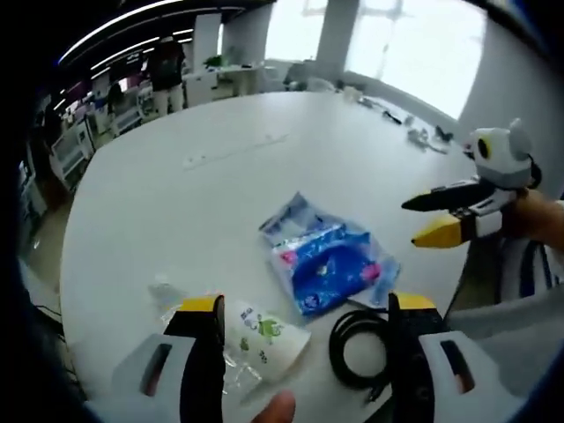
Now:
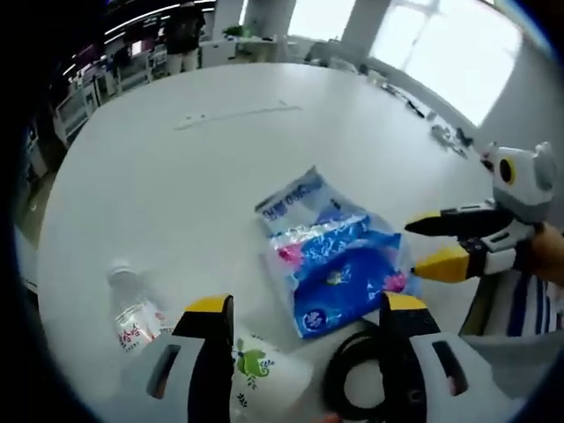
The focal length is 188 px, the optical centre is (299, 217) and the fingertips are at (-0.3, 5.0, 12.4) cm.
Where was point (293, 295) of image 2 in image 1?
[292, 285]
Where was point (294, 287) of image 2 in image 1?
[293, 277]
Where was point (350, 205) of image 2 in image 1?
[330, 218]
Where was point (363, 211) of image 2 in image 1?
[341, 220]
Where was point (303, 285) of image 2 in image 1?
[298, 277]
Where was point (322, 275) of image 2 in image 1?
[313, 268]
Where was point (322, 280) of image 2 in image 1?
[312, 272]
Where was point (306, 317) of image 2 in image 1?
[304, 300]
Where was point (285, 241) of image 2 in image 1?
[284, 249]
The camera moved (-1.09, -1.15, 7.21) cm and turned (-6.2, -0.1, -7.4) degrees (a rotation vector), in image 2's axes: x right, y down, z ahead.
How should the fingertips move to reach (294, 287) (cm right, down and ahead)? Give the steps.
In image 1: (293, 277)
Lens distortion: small
Corrected for the turn = (293, 277) rotated by (6.2, 0.1, 7.4) degrees = (287, 254)
Parallax in y = 254 - 287 = -33 px
Pixels from centre = 254 - 217 = 37 px
Depth = (focal length * move down - pixels from centre * move ahead) / parallax = (188 * (-1.15) - 37 * 7.21) / (-33) = (-216.2 - 266.77) / (-33) = -482.97 / (-33) = 14.6 cm
Right of the camera ≈ -0.4 cm
Down from the camera ≈ 5.7 cm
From the fingertips = (right, down, depth) - fingertips = (-0.4, 5.7, 14.6) - (-0.3, 5.0, 12.4) = (-0.1, 0.7, 2.2) cm
Would the fingertips close on that exact spot? no
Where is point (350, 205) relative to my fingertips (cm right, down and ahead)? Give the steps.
In image 1: (330, 218)
Lens distortion: too large to triangulate
Depth by eye ≈ 24.3 cm
Right of the camera = (x - centre x) * depth / focal length = (350 - 299) * 24.3 / 188 = 6.6 cm
Down from the camera = (y - centre y) * depth / focal length = (205 - 217) * 24.3 / 188 = -1.6 cm
From the fingertips = (right, down, depth) - fingertips = (6.6, -1.6, 24.3) - (-0.3, 5.0, 12.4) = (6.9, -6.6, 11.9) cm
Would the fingertips close on that exact spot? no
